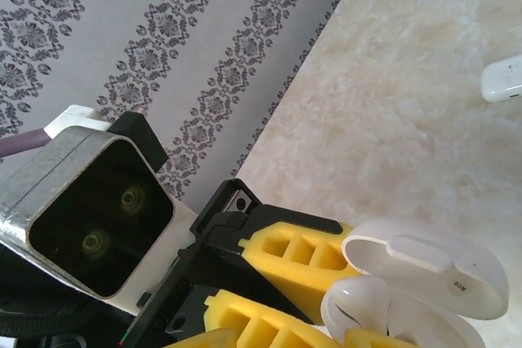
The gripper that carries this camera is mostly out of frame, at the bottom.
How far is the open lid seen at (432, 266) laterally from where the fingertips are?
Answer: My estimate is 0.035 metres right.
